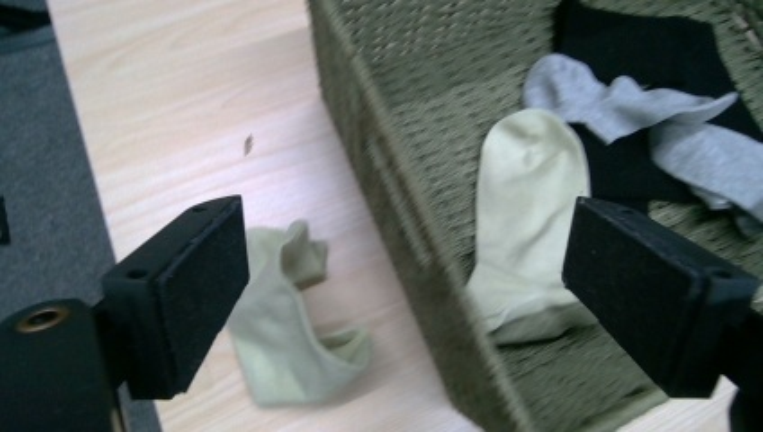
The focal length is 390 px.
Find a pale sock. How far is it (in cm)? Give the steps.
Pixel: (301, 366)
Edges: (257, 229), (323, 400)
Size in pixels = sqrt((323 - 257)^2 + (400 - 229)^2) = 183 px
Real size ≈ 12.4 cm
Depth = focal length * real size / size in pixels = 390 * 12.4 / 183 = 26.4 cm
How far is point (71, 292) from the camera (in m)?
0.840
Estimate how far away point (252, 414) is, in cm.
24.8
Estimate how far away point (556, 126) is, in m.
0.289
